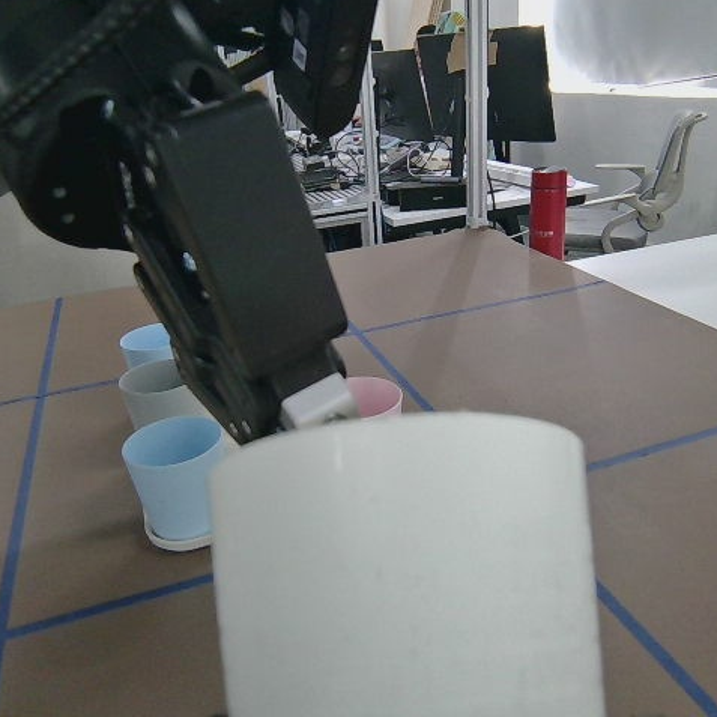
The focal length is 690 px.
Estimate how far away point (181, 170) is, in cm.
19.6
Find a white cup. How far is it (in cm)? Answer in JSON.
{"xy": [405, 562], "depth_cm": 14.7}
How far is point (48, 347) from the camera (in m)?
0.970
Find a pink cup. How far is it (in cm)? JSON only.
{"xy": [378, 397], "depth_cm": 60.8}
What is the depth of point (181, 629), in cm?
47.5
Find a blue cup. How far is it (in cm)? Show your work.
Pixel: (157, 469)
Endpoints: (173, 417), (173, 540)
Size in pixels = 540 − 417 = 123 px
Physical size ≈ 9.7 cm
Distance = focal length × physical size ÷ size in pixels = 690 × 9.7 ÷ 123 = 54.4 cm
